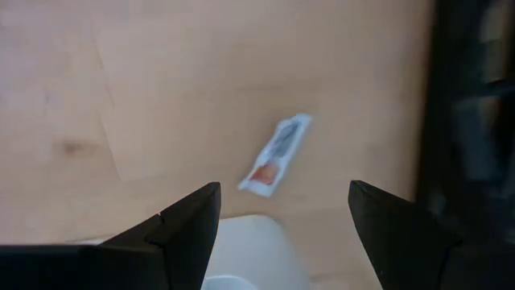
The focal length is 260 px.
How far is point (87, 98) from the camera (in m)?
0.16
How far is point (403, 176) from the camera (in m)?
0.20
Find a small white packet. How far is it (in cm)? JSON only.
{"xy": [261, 180], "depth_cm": 18.4}
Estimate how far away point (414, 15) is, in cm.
16.0
